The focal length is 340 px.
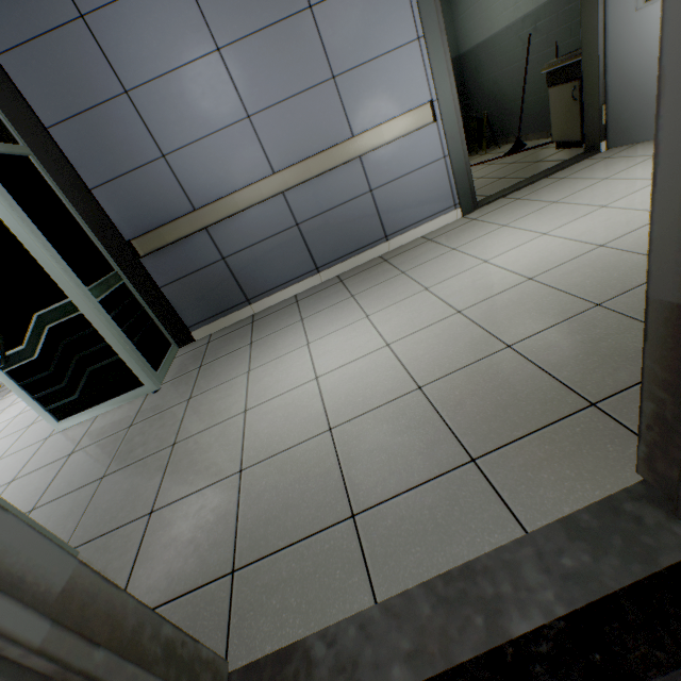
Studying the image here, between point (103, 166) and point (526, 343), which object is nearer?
point (526, 343)

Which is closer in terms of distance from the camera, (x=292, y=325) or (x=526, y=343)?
(x=526, y=343)

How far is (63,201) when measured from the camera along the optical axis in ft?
9.54

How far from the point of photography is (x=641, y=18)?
116 inches

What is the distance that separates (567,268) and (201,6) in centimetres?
329

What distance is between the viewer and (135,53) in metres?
2.65

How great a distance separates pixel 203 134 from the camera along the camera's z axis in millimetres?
2953

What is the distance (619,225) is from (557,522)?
2.22m

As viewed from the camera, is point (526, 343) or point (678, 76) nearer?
point (678, 76)

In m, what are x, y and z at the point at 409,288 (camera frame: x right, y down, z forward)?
(0.55, -0.41, 2.73)

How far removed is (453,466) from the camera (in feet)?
4.26

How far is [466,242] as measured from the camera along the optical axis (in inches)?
121

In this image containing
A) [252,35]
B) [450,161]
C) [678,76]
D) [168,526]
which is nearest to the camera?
[678,76]

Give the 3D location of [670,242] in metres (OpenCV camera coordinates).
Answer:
(0.63, -0.19, 0.65)

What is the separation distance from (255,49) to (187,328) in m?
2.58

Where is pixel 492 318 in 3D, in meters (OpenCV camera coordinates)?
(0.88, -0.13, 1.98)

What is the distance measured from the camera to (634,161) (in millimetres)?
3139

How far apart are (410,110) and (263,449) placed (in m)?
3.20

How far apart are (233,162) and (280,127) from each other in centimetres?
52

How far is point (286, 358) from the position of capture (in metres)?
2.55

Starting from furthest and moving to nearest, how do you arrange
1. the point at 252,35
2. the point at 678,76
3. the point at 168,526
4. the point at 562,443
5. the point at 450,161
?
the point at 450,161 → the point at 252,35 → the point at 168,526 → the point at 562,443 → the point at 678,76

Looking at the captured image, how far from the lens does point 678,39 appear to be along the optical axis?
0.52 metres

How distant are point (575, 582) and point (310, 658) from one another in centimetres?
76
